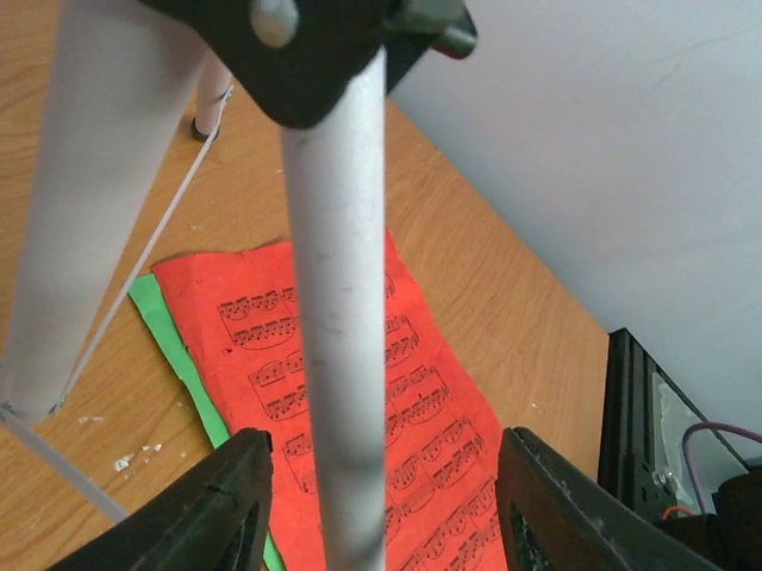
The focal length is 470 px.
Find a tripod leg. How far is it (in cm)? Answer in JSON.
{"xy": [331, 161], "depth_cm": 5.6}
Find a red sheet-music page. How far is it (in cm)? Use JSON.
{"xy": [231, 302], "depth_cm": 29.2}
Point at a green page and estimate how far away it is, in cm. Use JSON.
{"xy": [144, 292], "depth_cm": 26.2}
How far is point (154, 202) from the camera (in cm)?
29.7
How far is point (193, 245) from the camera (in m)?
0.298
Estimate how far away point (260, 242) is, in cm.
33.3
